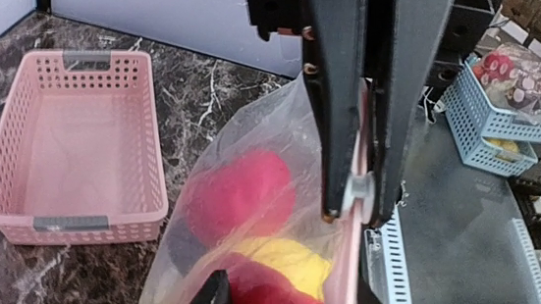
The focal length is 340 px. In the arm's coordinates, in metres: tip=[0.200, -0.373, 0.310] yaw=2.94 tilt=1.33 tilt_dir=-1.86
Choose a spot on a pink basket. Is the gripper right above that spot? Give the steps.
Pink basket: pixel (76, 177)
Spot straight below the gripper: (268, 299)
Offset right in the picture ≈ -0.195 m
Offset up in the picture ≈ 0.207 m
Picture right, in the arm's axes = (cos(yaw), sin(yaw)) = (cos(2.94), sin(2.94)) = (-0.980, 0.200)
Picture up, in the arm's axes = (-sin(yaw), cos(yaw)) = (-0.200, -0.980)
Move = offset right · picture right + offset up · picture up = -0.195 · (-0.980, 0.200) + 0.207 · (-0.200, -0.980) = (0.150, -0.242) m
Goal = tip + move = (0.200, -0.373) + (0.150, -0.242) = (0.350, -0.615) m
Length of the move = √(0.150² + (-0.242)²) = 0.285 m
Lined up (within 0.02 m)? 0.285 ≥ 0.02, so no
